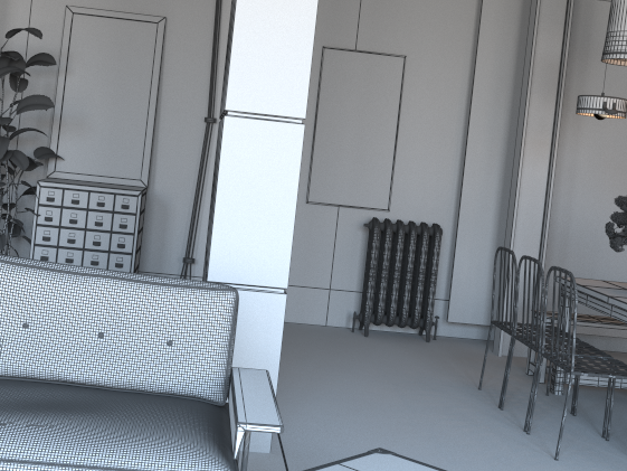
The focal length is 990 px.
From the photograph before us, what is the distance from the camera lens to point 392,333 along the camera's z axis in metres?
8.49

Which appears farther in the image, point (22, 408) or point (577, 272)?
point (577, 272)

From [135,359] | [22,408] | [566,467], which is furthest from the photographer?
[566,467]

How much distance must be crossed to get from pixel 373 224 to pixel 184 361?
15.0ft

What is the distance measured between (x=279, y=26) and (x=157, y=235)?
394 cm

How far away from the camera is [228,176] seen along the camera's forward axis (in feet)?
15.4

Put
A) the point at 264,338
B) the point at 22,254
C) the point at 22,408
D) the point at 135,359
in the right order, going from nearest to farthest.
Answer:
the point at 22,408 → the point at 135,359 → the point at 264,338 → the point at 22,254

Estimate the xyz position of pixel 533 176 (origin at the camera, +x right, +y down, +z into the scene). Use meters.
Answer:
(1.76, -0.48, 7.96)

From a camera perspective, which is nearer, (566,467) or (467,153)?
(566,467)

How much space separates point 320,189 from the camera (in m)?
8.40

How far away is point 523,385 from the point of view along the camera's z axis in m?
7.02

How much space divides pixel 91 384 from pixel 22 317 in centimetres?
36

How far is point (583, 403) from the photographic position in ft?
21.9

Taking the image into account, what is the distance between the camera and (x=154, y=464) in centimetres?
313

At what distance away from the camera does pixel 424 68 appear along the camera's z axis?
841 centimetres

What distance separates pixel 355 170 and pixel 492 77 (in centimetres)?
139

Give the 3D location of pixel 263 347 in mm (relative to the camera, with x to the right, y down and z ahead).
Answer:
(-242, 535, 4808)

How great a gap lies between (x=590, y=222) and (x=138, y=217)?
3.82m

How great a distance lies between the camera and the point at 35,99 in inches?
285

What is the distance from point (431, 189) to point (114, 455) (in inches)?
226

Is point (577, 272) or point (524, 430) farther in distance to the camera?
point (577, 272)

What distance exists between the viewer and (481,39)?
8.26 metres

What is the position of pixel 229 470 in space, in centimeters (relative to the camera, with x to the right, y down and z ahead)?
(-26, 73, 316)
